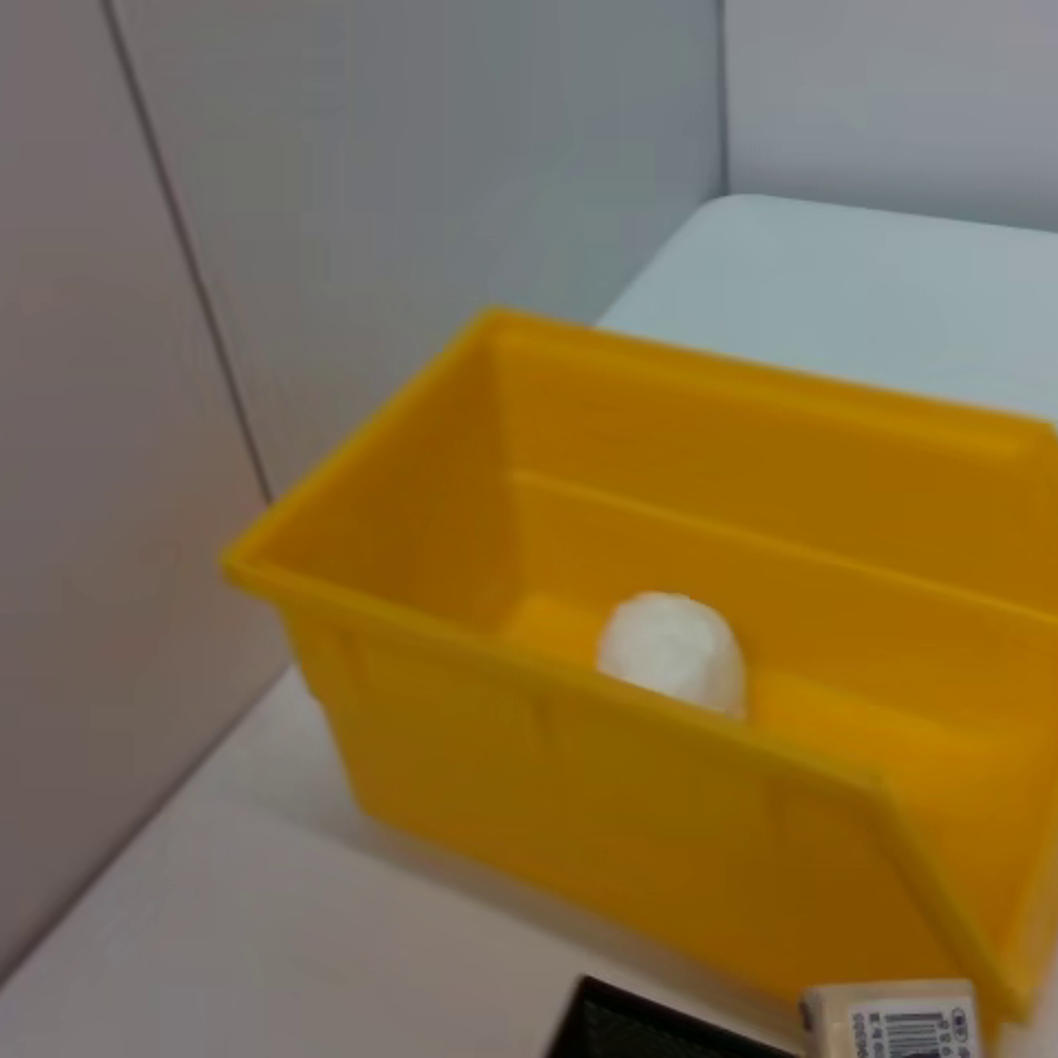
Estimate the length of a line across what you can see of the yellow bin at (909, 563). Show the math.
Real size ≈ 16.9 cm
Edges: (619, 920), (733, 363)
Size in the image = √((733 - 619)² + (920 - 363)²) = 569 px
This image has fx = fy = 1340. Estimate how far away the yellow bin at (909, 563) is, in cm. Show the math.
Depth = focal length × real size / size in the image = 1340 × 16.9 / 569 = 39.8 cm
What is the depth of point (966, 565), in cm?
40.2
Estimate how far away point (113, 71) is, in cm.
36.0
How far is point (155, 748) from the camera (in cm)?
44.0
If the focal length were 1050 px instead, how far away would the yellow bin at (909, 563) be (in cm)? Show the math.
Depth = focal length × real size / size in the image = 1050 × 16.9 / 569 = 31.2 cm
